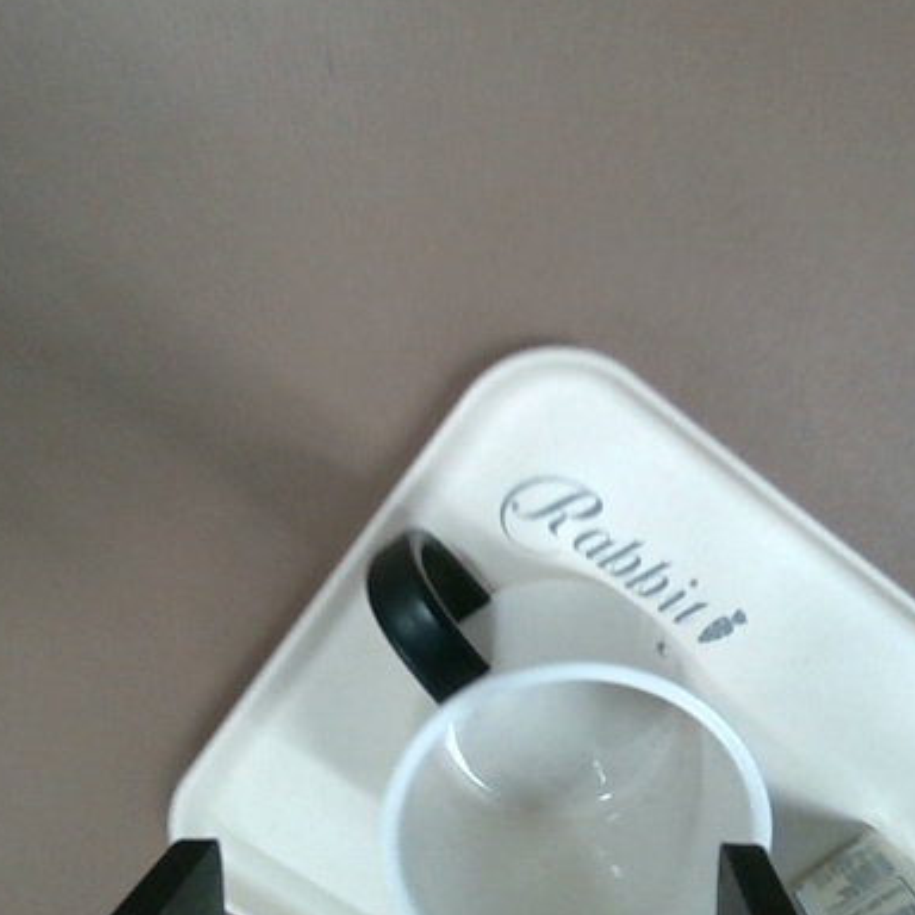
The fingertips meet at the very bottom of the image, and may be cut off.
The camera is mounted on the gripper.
How far sideways must you move the gripper to be aligned with the tray near (882,725)?
a: right: 130 mm b: left: 130 mm
a: right: 130 mm

Could you work out how far sideways the hand needs to shift to line up with the black loop handle near (420,589)?
left: 15 mm

How far forward, along the gripper's axis, is the black loop handle near (420,589) from the tips of the jaws?
a: 36 mm b: 198 mm c: 64 mm d: 112 mm
c: 64 mm

Tell me how much farther the gripper must advance to line up with the tray near (882,725).
a: 305 mm b: 146 mm
b: 146 mm

vertical offset, wrist-cam image, gripper line to the black loop handle near (420,589)
a: down: 48 mm b: up: 48 mm
b: up: 48 mm

